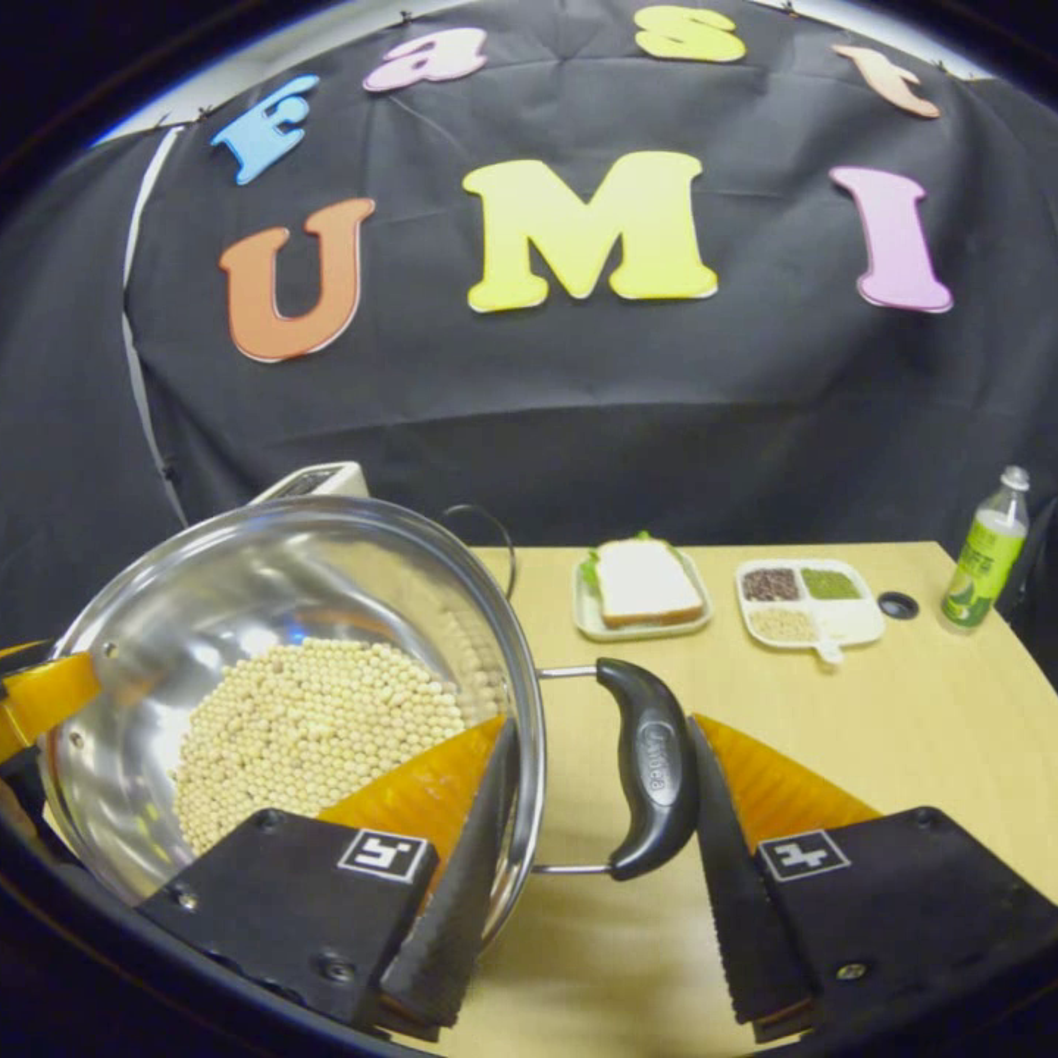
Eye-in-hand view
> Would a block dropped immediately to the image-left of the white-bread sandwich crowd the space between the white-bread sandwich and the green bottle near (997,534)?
no
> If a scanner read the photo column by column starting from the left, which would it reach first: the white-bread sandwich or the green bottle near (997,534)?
the white-bread sandwich
